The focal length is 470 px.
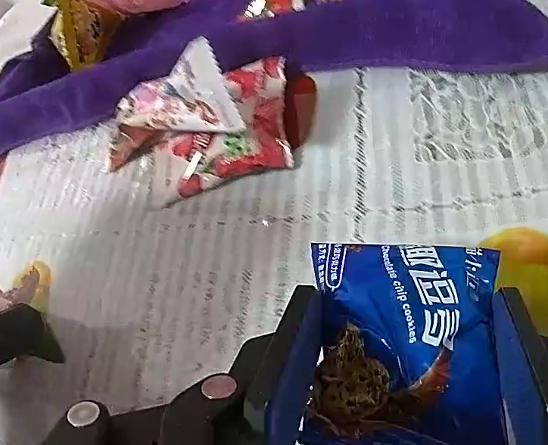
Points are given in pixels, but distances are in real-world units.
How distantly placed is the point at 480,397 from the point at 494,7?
175 mm

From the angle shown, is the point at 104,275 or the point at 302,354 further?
the point at 104,275

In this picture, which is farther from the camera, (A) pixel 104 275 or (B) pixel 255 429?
(A) pixel 104 275

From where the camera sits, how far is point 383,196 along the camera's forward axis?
0.186m

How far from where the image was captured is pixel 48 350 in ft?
0.686

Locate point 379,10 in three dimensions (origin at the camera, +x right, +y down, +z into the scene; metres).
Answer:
(0.046, -0.099, 0.199)

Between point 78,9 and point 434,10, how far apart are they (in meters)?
0.239

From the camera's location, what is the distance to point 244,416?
0.263 feet

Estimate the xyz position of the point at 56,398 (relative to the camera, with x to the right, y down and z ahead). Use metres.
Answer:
(-0.107, 0.081, 0.192)

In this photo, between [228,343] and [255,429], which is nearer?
[255,429]

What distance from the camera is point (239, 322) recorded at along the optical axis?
0.589 ft

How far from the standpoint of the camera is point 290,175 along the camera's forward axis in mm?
209

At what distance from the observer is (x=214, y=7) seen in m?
0.308

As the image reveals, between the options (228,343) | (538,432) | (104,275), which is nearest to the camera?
(538,432)

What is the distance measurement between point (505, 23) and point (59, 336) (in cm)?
26.4

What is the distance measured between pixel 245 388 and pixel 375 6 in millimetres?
182

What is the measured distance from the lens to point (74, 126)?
0.284 m

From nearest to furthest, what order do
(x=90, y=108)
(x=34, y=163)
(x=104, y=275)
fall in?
(x=104, y=275), (x=90, y=108), (x=34, y=163)

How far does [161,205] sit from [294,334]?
0.146 m

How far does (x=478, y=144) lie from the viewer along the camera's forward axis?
0.182 m

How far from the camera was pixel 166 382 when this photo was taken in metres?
0.177

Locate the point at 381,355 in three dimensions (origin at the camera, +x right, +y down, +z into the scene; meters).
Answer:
(0.025, 0.033, 0.110)

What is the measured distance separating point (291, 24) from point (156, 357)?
0.165 metres
